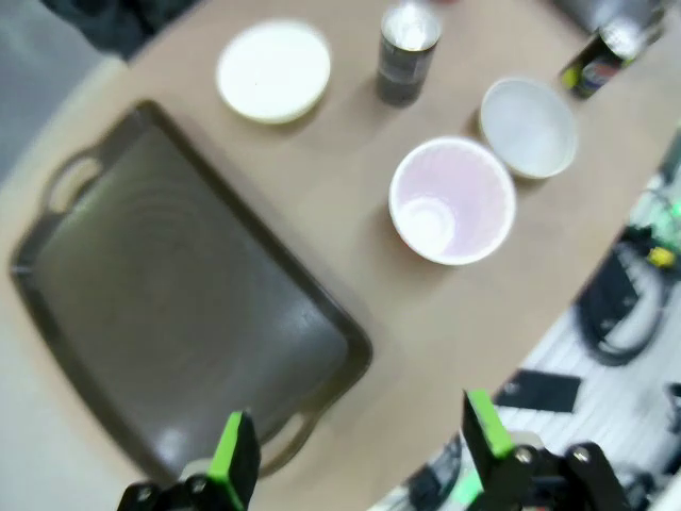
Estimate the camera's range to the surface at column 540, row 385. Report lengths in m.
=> approx. 0.553 meters
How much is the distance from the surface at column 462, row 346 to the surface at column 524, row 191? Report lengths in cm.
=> approx. 19.6 centimeters
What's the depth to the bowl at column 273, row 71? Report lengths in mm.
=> approx. 351 millimeters
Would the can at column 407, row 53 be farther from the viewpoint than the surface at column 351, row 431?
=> no
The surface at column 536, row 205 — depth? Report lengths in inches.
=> approx. 16.3 inches
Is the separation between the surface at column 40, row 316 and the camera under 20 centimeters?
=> no
